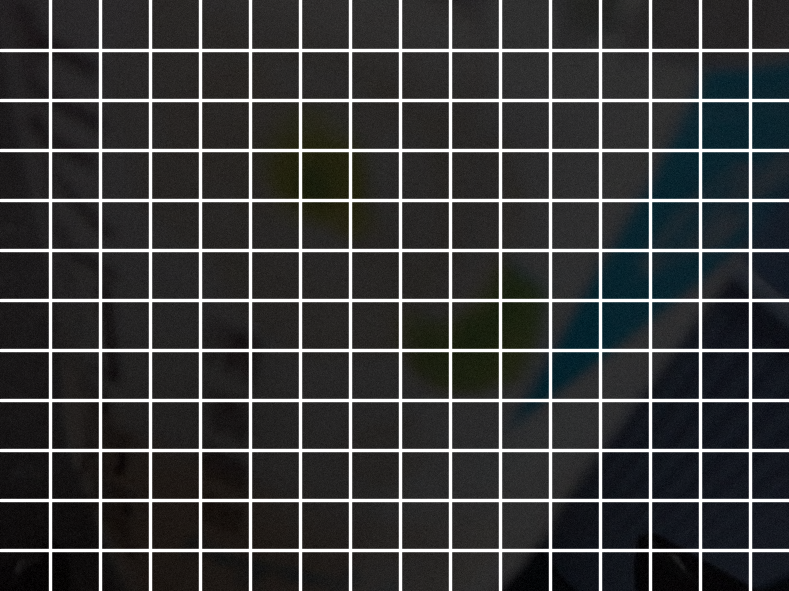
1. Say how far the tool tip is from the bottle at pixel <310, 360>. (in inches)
3.1 inches
